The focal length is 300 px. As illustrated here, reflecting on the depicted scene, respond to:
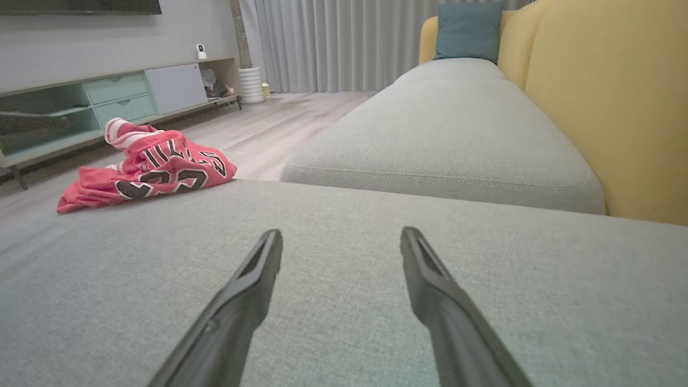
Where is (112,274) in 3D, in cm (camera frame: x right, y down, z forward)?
(-18.8, 6.6, 22.7)

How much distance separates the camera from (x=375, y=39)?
11.108 feet

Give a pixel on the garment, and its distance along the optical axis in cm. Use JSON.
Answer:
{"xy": [144, 175], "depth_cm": 36.6}

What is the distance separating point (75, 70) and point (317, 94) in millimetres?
2294

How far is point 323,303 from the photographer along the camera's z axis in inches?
7.17

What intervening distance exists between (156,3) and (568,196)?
311.2cm

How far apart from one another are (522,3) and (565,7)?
2.522 metres

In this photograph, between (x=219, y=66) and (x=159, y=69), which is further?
(x=219, y=66)

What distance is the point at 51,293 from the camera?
21.2cm

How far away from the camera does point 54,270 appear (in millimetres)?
239

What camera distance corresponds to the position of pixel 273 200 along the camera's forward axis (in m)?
0.339

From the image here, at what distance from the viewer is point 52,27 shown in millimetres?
1814

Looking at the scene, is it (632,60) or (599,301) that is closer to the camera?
(599,301)

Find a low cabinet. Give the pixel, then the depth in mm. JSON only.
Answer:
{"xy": [104, 101], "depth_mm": 1858}

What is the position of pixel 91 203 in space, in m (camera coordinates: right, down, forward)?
(-0.317, 0.012, 0.355)

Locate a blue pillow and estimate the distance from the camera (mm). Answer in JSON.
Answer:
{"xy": [468, 29], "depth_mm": 2244}

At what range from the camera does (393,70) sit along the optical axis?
346.3 cm

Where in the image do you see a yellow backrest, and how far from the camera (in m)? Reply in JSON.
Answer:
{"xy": [630, 95], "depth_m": 0.446}

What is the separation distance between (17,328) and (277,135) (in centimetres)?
197.1

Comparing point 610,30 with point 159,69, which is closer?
point 610,30

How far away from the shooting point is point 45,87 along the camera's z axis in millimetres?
1576
